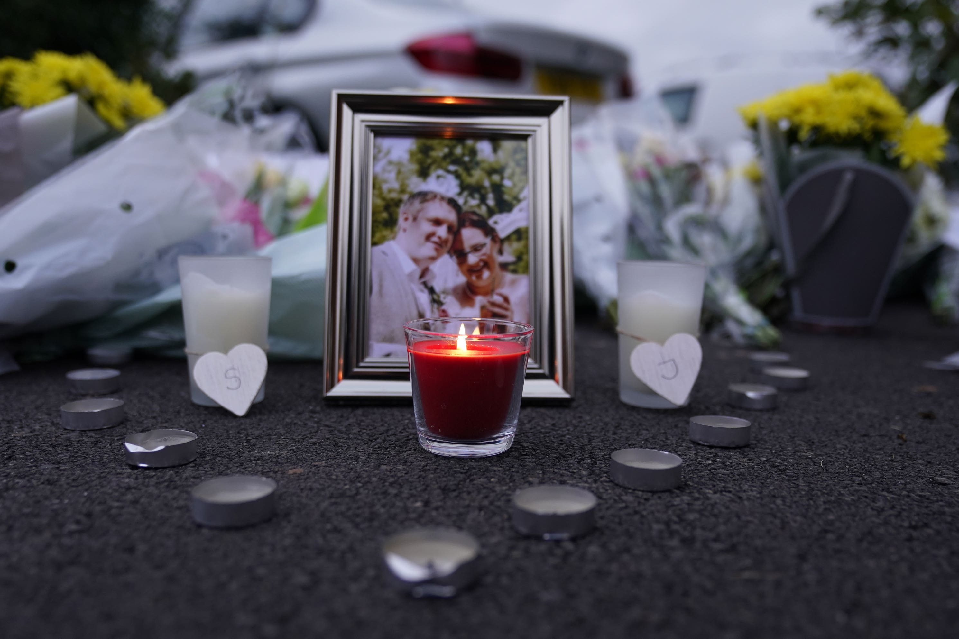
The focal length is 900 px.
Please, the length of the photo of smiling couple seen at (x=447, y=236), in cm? 15.1 centimeters
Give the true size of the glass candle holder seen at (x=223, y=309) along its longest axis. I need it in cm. 9.6 centimeters
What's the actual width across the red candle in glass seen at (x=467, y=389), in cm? 7.3 centimeters
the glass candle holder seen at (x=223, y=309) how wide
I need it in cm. 5.5 centimeters
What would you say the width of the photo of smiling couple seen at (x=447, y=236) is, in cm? 10.6 centimeters
